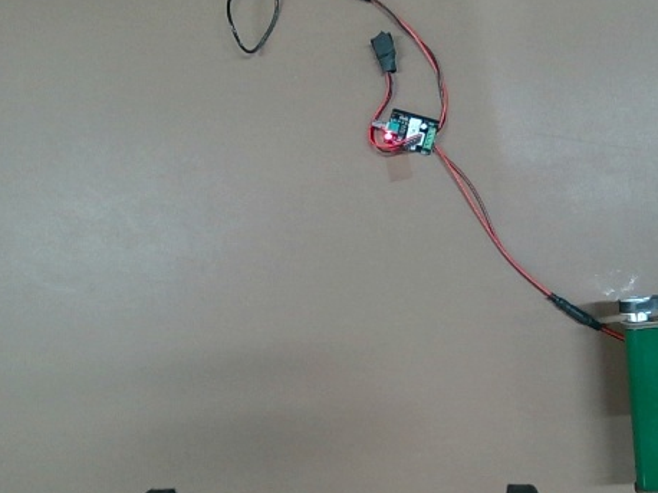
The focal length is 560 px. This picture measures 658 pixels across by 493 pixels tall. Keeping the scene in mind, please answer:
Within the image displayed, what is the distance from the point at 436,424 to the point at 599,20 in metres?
0.434

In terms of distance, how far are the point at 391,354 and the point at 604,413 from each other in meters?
0.225

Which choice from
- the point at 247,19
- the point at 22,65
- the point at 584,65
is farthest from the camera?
the point at 22,65

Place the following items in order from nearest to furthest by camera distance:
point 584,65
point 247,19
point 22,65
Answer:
point 584,65, point 247,19, point 22,65

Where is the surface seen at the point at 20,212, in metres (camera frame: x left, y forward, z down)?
(0.342, 0.657, -0.037)

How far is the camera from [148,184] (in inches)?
24.63

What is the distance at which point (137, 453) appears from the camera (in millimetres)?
630

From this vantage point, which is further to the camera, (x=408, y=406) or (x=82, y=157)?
(x=82, y=157)

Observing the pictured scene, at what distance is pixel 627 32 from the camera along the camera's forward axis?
20.75 inches

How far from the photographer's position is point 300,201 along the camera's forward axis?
592 millimetres

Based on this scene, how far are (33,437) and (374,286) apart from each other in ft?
1.423

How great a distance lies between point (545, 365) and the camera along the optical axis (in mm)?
541

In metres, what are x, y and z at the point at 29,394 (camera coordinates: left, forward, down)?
(0.342, 0.657, 0.171)

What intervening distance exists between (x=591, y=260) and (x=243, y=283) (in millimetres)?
360

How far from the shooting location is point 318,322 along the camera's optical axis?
0.588 m

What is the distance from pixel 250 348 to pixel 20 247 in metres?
0.287

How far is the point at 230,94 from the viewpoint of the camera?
1.990ft

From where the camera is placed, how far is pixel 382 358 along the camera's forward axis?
22.62 inches

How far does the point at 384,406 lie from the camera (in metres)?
0.574

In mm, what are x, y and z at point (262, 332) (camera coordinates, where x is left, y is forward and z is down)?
(71, 601, 93)

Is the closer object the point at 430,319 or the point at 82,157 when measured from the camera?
the point at 430,319

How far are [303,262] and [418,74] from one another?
224mm
